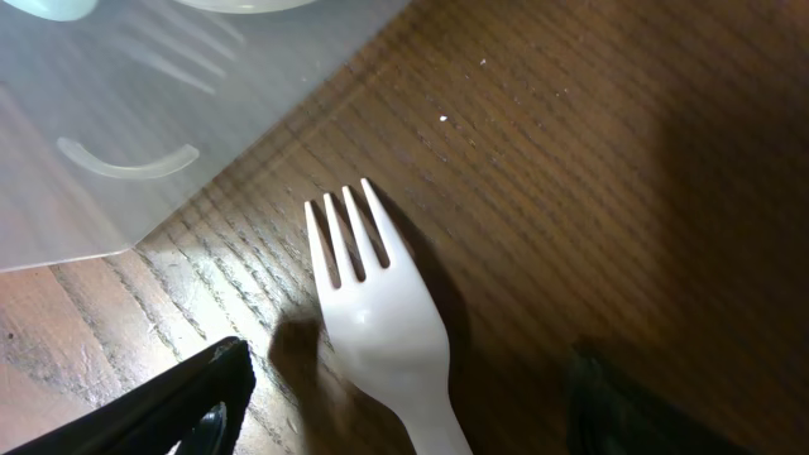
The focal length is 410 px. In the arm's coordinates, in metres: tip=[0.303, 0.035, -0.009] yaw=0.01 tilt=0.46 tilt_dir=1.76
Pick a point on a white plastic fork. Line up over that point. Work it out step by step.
White plastic fork: pixel (386, 330)
Going straight down, the gripper lands at: (399, 376)
Error right in the image ≈ -0.004 m
Error up in the image ≈ 0.010 m
Image right, in the arm's axes = (cos(yaw), sin(yaw)) = (cos(0.01), sin(0.01)) = (1.000, 0.010)
Image up, in the arm's axes = (-sin(yaw), cos(yaw)) = (-0.010, 1.000)
Move = error right × image right + error up × image up = -0.004 × (1.000, 0.010) + 0.010 × (-0.010, 1.000) = (-0.004, 0.010) m
Goal = tip + move = (0.303, 0.035) + (-0.004, 0.010) = (0.299, 0.045) m
Length of the move = √((-0.004)² + 0.010²) = 0.011 m
Already lined up (within 0.02 m)? 0.011 < 0.02, so yes
